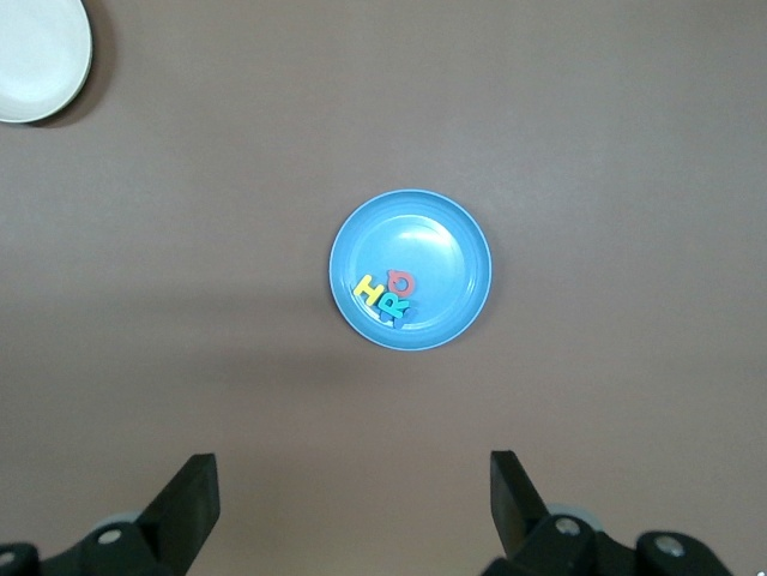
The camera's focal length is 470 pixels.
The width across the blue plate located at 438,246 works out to 0.199 metres.
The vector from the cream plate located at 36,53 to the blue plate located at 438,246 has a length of 0.552 metres.
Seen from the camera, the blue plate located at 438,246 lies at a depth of 0.578 metres.
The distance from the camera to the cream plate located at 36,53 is 0.570 metres.
